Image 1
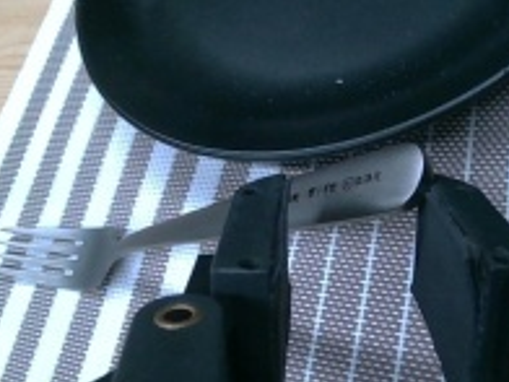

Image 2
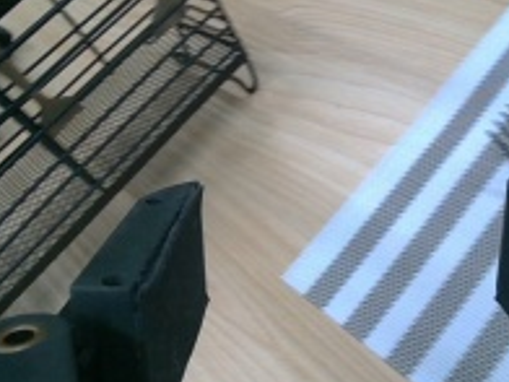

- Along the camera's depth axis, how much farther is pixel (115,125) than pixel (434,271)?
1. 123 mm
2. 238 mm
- 1.
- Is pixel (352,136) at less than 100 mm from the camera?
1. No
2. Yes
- 1.
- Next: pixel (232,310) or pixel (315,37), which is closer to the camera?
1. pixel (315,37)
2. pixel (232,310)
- 2.
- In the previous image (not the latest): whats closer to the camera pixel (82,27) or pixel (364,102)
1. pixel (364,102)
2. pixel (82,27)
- 1.
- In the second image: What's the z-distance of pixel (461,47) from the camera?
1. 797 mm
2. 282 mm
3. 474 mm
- 2.
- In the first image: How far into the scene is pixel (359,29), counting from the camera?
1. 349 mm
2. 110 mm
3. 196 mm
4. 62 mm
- 3.
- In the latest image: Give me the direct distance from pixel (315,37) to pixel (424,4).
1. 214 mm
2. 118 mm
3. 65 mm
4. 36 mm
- 3.
